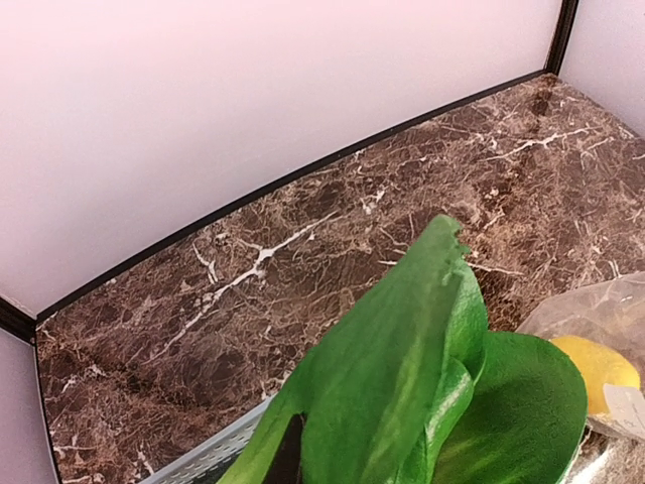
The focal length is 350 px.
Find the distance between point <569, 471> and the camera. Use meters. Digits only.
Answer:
0.217
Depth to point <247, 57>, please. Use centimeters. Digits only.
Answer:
34.1
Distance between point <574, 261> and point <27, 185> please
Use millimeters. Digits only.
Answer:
651
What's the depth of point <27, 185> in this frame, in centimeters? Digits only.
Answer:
29.1
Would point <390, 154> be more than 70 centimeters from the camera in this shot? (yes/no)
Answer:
no
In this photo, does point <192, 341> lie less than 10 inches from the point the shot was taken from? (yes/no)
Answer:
no
